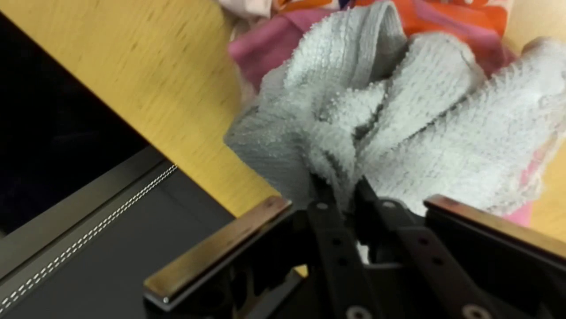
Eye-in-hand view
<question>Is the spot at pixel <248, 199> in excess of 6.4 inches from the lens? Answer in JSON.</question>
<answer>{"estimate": true}</answer>
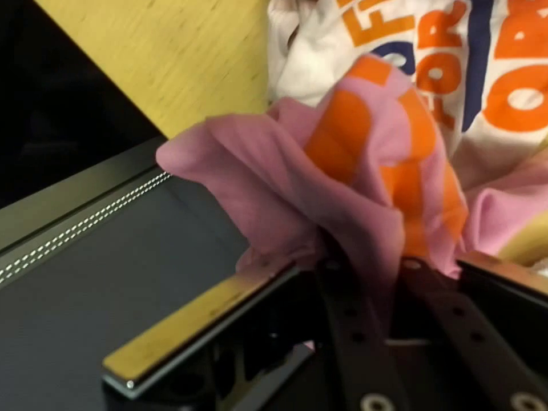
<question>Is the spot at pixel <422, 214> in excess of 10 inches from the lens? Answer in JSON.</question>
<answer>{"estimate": false}</answer>
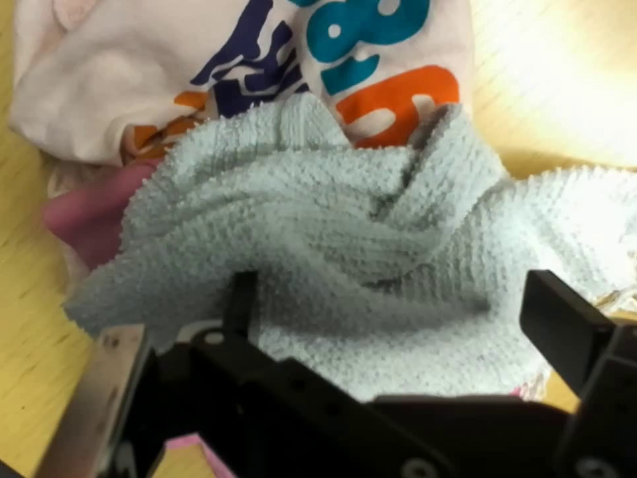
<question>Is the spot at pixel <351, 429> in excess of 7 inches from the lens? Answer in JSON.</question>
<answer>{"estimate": false}</answer>
